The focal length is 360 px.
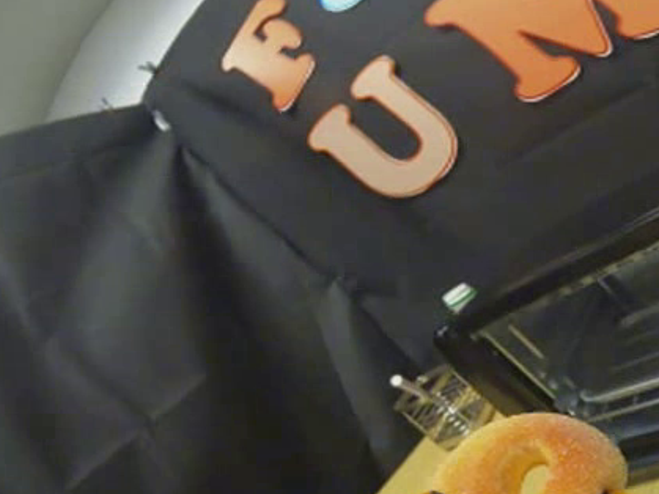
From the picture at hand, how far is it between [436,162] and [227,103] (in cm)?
59.1

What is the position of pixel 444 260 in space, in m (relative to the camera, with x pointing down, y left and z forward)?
(0.027, -0.235, 0.729)

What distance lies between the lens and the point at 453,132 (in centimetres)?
65.3

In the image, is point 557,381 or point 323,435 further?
point 323,435

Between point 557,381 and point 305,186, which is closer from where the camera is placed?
point 557,381

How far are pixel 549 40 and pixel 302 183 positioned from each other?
58.7 cm

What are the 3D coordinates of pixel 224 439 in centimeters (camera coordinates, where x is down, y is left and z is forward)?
(38.1, 26.7, 72.7)

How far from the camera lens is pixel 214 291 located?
865 mm

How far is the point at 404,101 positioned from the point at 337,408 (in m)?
0.675

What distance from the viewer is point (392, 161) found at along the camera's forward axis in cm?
74.5

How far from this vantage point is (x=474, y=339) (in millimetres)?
274

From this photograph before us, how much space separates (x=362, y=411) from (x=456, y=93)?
28.17 inches

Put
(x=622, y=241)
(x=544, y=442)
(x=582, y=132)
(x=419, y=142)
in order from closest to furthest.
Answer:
(x=544, y=442), (x=622, y=241), (x=582, y=132), (x=419, y=142)

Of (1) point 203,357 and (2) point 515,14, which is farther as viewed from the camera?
(1) point 203,357

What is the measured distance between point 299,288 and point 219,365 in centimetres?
25.8

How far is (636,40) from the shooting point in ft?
1.291

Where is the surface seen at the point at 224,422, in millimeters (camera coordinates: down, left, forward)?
(350, 264, 747)

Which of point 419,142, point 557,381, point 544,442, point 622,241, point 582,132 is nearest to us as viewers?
point 544,442

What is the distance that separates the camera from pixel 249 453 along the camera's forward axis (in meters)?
0.726

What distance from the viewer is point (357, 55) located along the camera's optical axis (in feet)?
2.403

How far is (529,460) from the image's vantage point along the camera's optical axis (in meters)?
0.109

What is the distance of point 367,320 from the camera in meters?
0.855

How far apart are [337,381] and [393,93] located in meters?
0.637
